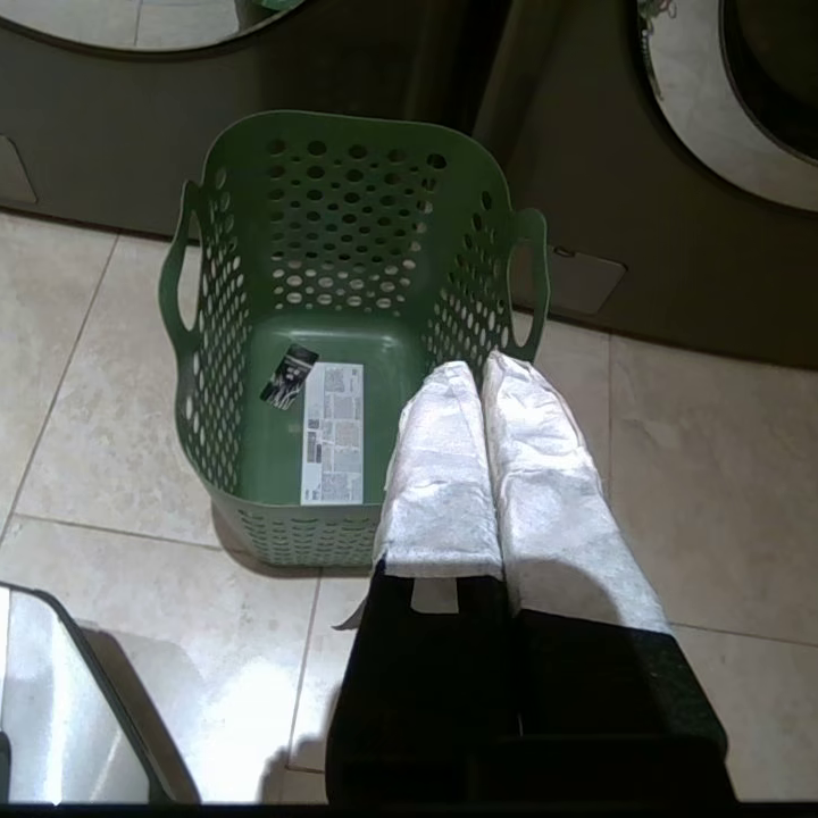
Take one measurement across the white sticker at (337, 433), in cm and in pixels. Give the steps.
Real size ≈ 7.4 cm
Endpoints: (302, 433), (364, 433)
Size in the image = 364 − 302 = 62 px
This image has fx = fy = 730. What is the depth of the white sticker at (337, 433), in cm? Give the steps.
Distance = focal length × real size / size in the image = 730 × 7.4 / 62 = 87.1 cm
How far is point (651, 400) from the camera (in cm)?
98.4
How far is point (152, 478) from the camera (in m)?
0.826
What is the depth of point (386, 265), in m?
0.863
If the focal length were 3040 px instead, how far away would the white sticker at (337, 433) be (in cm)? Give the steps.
Distance = focal length × real size / size in the image = 3040 × 7.4 / 62 = 362.8 cm
